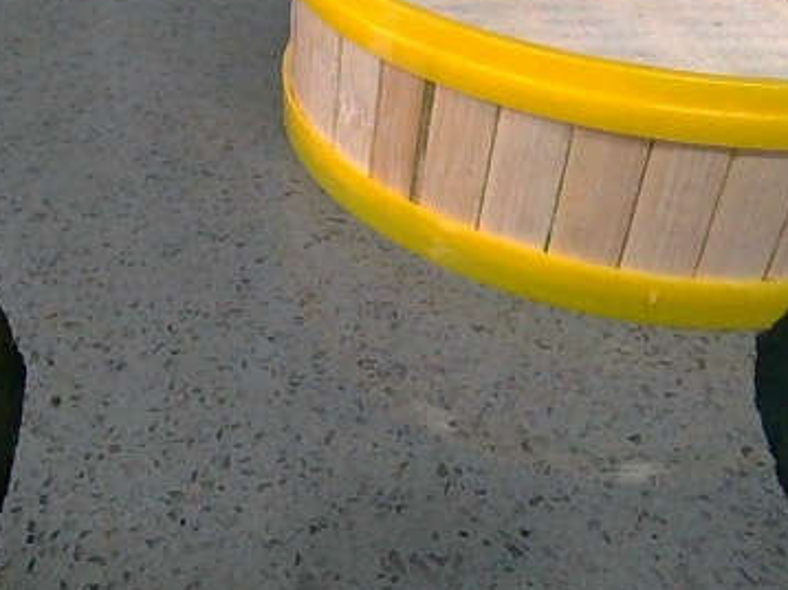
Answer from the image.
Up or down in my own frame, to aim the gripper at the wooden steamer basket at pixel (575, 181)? down
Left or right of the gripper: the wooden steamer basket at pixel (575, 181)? right
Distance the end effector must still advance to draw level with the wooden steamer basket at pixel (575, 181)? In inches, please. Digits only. 4.0
